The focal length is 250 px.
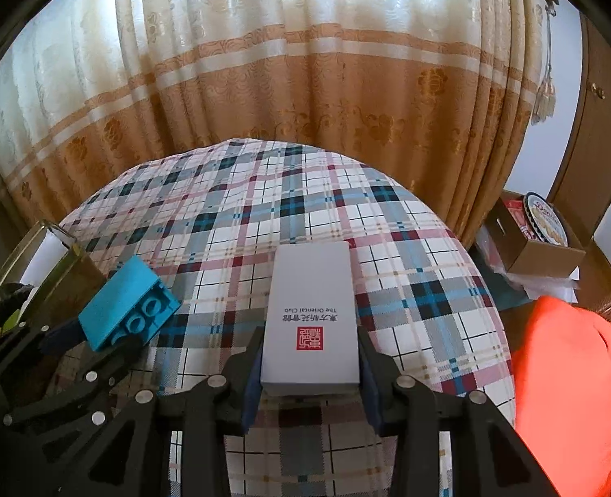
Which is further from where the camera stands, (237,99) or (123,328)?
(237,99)

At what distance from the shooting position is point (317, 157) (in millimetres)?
265

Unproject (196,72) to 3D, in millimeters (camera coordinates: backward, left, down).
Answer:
(-371, 216, -356)

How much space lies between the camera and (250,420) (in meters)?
0.068

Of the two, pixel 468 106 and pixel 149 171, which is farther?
pixel 468 106

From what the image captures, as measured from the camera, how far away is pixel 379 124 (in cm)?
52.5

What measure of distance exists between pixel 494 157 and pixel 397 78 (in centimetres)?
31.8

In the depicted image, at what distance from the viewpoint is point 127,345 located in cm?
11.0

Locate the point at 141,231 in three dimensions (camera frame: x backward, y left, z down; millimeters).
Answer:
(-219, 170, -21)

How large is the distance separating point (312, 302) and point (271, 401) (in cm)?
5.5

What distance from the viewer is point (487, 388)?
8.8cm

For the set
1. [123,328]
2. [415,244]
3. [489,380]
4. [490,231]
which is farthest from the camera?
[490,231]

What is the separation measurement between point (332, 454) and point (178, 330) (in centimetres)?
11.7

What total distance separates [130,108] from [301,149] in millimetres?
497

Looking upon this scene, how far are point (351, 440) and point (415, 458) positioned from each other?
0.059m

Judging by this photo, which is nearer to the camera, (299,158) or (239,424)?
(239,424)

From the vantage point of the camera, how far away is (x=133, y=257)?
139mm

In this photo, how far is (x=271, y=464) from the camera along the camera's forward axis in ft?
0.267

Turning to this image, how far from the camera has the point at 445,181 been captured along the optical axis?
1.819ft

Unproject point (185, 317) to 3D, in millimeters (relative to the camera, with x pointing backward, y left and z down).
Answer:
(-147, 79, 44)

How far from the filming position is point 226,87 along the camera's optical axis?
15.68 inches

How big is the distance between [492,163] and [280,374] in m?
0.695

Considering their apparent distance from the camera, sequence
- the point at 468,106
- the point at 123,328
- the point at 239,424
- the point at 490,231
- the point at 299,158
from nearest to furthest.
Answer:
1. the point at 239,424
2. the point at 123,328
3. the point at 299,158
4. the point at 468,106
5. the point at 490,231
